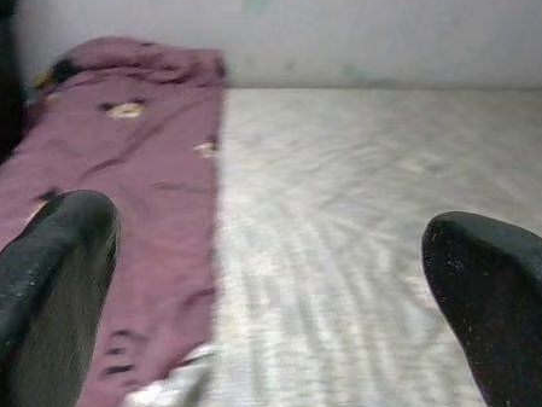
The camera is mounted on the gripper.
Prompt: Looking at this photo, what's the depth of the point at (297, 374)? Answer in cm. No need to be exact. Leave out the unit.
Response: 56

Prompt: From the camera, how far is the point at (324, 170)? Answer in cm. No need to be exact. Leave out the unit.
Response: 102

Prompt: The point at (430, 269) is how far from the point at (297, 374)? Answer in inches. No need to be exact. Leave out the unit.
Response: 19

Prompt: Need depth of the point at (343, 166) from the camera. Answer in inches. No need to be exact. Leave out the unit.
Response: 41

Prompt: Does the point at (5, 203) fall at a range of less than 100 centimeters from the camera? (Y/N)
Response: Y

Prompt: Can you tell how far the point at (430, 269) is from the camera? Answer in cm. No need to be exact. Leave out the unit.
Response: 10

